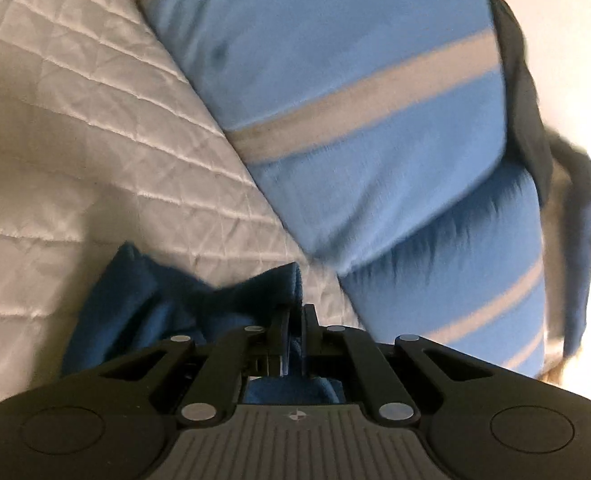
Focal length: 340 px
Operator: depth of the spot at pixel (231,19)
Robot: 221 millimeters
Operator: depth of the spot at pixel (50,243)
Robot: 149 millimeters
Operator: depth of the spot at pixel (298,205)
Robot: 348 millimeters
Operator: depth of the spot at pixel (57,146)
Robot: 163 millimeters
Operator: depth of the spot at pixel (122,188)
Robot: 204 millimeters
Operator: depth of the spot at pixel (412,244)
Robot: 406 millimeters
